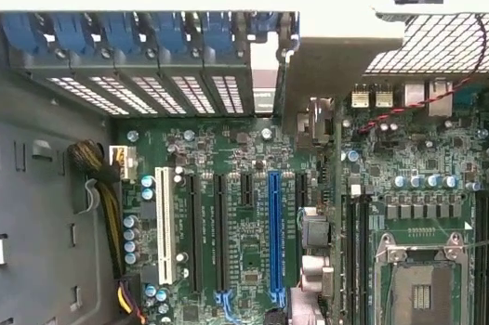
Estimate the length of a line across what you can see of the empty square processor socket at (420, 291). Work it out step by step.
Actual span ≈ 7.5 cm
Edges: (376, 291), (468, 291)
Apparent span = 468 - 376 = 92 px
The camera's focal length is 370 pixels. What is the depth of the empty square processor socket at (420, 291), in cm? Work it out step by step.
Distance from the camera = focal length × actual span / apparent span = 370 × 7.5 / 92 = 30.2 cm
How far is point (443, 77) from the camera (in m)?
0.248
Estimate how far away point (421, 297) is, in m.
0.289
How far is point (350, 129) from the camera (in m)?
0.280
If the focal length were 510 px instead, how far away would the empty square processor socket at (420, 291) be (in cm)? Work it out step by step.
Distance from the camera = focal length × actual span / apparent span = 510 × 7.5 / 92 = 41.6 cm
